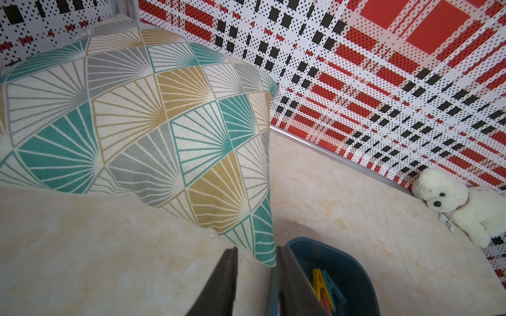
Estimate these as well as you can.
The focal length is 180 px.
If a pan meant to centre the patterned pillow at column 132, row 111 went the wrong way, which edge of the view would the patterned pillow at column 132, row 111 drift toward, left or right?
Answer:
left
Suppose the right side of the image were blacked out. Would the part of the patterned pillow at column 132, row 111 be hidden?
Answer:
no
